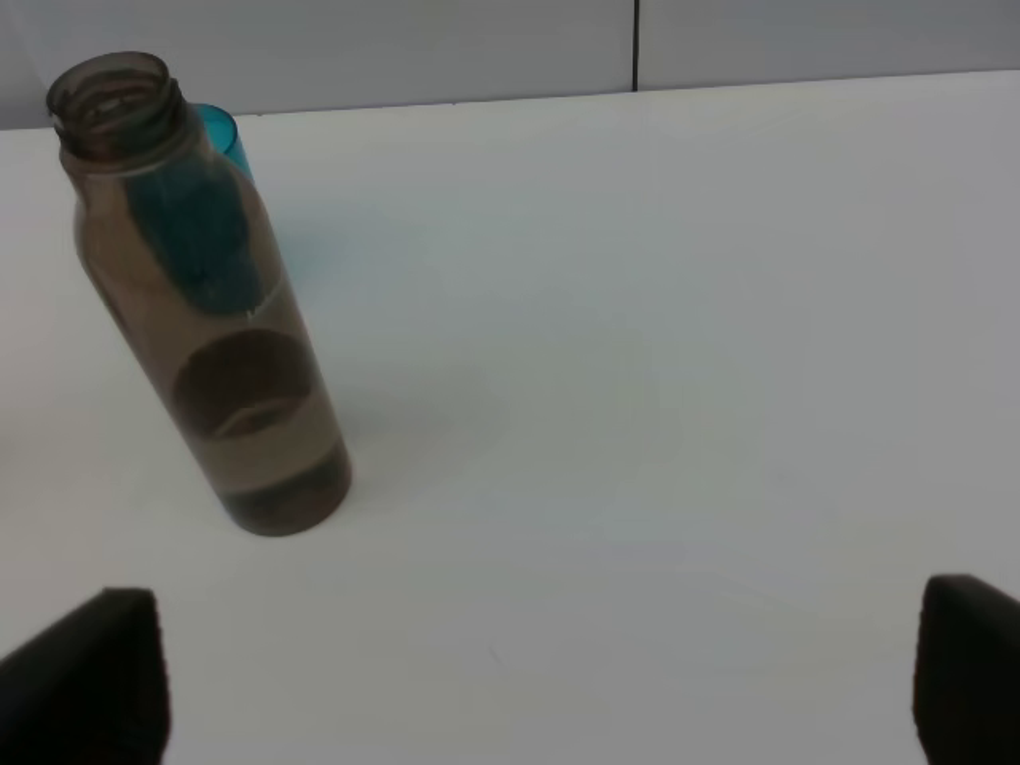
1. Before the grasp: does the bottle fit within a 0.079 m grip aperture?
Yes.
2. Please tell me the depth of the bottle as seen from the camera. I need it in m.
0.327
